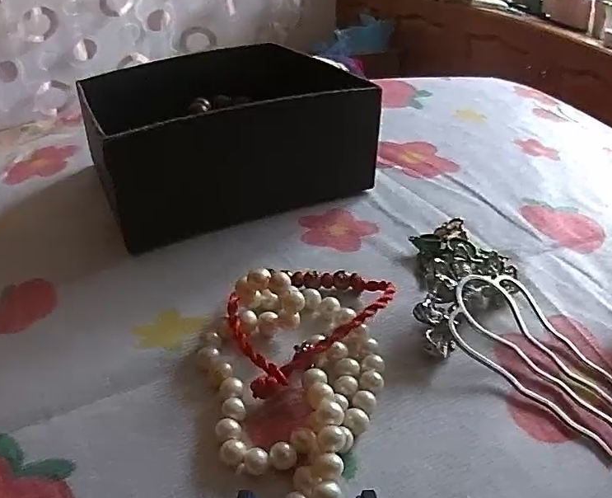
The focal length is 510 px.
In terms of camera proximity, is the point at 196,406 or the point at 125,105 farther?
the point at 125,105

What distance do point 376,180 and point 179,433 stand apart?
0.18 meters

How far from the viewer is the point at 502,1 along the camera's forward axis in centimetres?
162.5

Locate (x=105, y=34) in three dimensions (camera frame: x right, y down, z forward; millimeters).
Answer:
(-779, -908, 1808)

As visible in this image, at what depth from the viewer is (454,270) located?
20.1 cm

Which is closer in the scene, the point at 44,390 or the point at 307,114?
the point at 44,390

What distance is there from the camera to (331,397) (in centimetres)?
14.1

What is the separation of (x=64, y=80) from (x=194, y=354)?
6.662 feet

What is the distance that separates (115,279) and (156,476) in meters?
0.10

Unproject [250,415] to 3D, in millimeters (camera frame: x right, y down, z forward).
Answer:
(-17, 50, 147)

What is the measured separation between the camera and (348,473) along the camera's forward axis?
0.429 feet

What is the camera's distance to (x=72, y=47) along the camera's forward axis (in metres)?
1.77

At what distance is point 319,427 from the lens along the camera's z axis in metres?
0.13

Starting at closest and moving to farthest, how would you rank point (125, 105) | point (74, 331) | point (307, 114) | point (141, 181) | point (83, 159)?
1. point (74, 331)
2. point (141, 181)
3. point (307, 114)
4. point (125, 105)
5. point (83, 159)

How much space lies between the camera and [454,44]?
66.64 inches

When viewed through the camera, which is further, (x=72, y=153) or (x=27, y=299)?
(x=72, y=153)

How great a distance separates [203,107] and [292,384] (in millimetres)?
182

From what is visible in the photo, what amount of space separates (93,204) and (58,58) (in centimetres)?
188.5

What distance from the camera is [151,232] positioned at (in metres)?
0.22

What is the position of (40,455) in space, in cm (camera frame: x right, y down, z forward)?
(-8.4, 6.0, 13.3)

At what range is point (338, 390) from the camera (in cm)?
14.9

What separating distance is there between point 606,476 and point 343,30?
1.92 m

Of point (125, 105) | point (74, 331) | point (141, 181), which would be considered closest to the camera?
point (74, 331)
